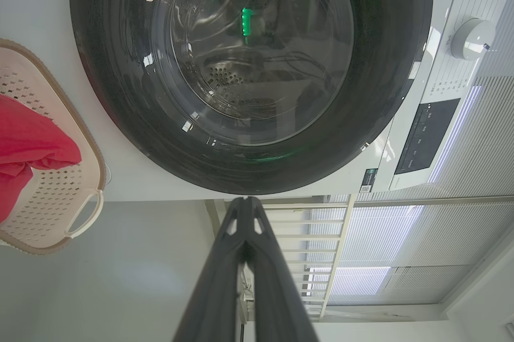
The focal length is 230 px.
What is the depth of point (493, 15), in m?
0.315
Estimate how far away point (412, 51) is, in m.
0.305
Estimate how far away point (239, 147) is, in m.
0.441
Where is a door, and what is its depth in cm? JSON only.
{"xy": [368, 118], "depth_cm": 37.3}
